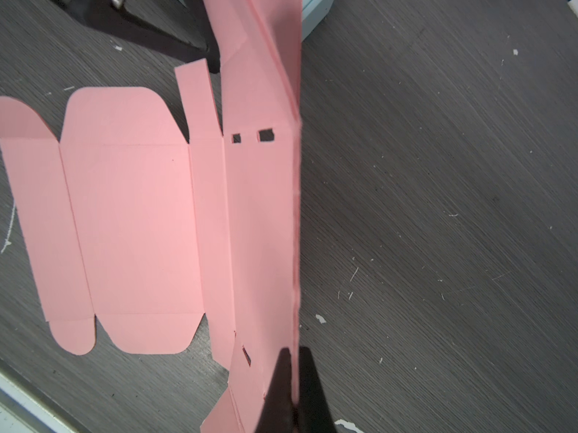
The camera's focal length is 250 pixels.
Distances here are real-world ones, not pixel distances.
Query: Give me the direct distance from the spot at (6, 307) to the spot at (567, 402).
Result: 24.2 inches
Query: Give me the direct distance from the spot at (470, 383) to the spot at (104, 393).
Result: 15.1 inches
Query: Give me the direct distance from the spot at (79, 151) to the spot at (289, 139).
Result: 8.5 inches
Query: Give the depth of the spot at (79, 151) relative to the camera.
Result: 8.2 inches
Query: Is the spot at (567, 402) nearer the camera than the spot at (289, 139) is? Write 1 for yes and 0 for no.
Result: 0
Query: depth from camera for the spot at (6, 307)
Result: 8.8 inches
